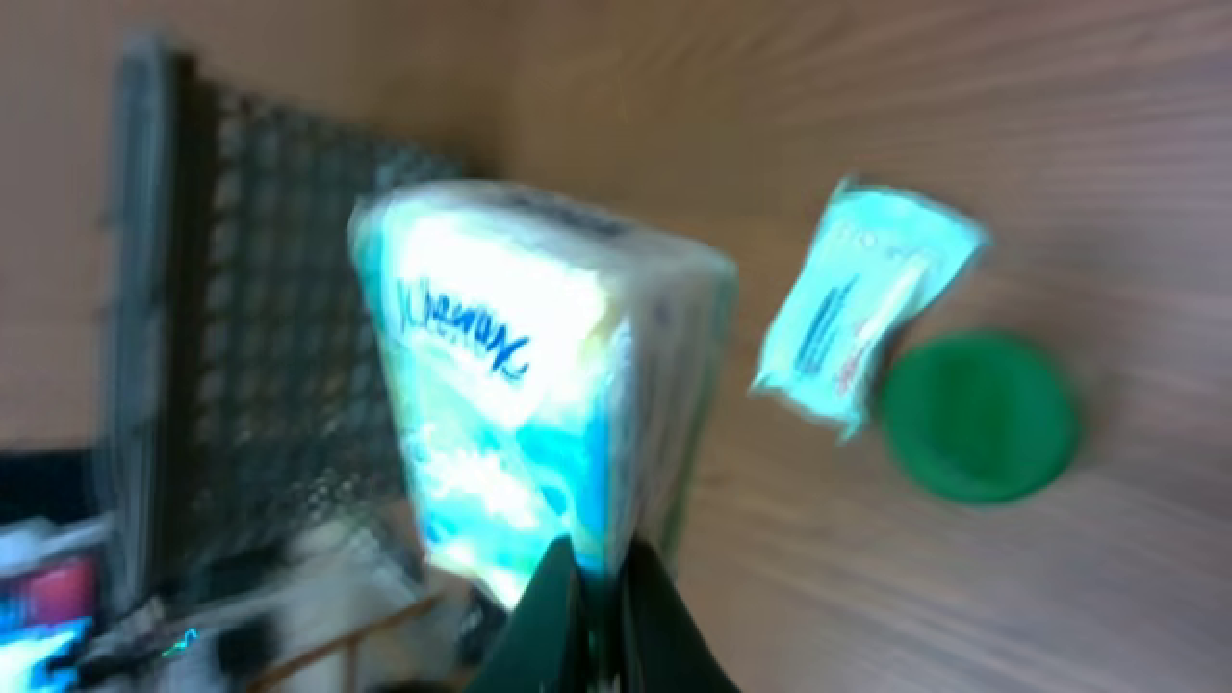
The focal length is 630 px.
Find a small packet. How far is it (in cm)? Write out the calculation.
Position in the image: (896, 243)
Opposite edges: (804, 410), (920, 197)
Apparent size = √((920 - 804)² + (410 - 197)²) = 243 px
Real size ≈ 12.5 cm
Depth = focal length · real size / apparent size = 630 · 12.5 / 243 = 32.4 cm
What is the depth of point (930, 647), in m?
0.317
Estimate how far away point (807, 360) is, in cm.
33.8
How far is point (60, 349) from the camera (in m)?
0.648
